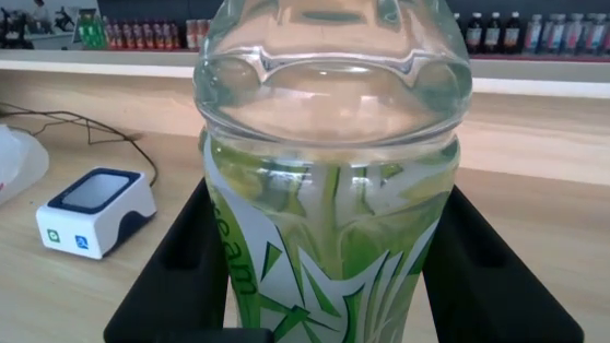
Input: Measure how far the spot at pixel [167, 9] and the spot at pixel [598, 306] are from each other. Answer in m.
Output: 2.460
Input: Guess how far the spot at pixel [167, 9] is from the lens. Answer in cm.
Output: 220.2
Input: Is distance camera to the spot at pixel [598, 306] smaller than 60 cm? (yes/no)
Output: Yes
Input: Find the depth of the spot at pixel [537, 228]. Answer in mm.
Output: 414
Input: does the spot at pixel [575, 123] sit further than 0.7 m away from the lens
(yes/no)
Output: No
